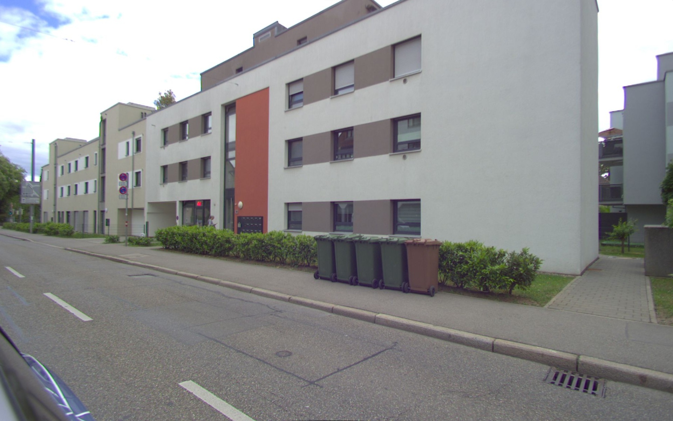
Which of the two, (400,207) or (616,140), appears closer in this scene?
(400,207)

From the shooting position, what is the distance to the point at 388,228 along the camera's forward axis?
13301 mm

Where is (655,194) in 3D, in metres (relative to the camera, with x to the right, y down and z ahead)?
(18.87, -0.81, 20.37)

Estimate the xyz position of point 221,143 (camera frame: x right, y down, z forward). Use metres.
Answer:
(-6.73, -3.90, 21.31)

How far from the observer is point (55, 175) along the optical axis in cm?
5057

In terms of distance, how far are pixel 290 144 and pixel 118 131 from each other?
24708 mm

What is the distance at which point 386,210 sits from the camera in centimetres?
1335

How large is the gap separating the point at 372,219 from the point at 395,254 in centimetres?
679

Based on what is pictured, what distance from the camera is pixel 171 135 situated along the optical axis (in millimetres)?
25713

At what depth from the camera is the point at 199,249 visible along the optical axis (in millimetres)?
13740

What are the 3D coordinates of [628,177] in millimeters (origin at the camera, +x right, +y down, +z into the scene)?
(21773, -2265, 25634)

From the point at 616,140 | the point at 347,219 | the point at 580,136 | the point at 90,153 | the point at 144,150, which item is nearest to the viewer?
the point at 580,136

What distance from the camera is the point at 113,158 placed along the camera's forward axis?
34268mm

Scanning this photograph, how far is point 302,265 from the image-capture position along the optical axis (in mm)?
10797

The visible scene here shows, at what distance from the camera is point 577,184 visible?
9.40 m

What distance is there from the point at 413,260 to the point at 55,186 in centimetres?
6045

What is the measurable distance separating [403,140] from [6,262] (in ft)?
51.1

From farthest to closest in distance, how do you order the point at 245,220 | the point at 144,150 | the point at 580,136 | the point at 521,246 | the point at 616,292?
the point at 144,150 → the point at 245,220 → the point at 521,246 → the point at 580,136 → the point at 616,292

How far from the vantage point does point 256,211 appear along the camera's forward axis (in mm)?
18827

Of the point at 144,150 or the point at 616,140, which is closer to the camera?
the point at 616,140

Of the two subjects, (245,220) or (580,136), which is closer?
(580,136)

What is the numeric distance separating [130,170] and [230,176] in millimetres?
14906

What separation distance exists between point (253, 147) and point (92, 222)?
29249 mm
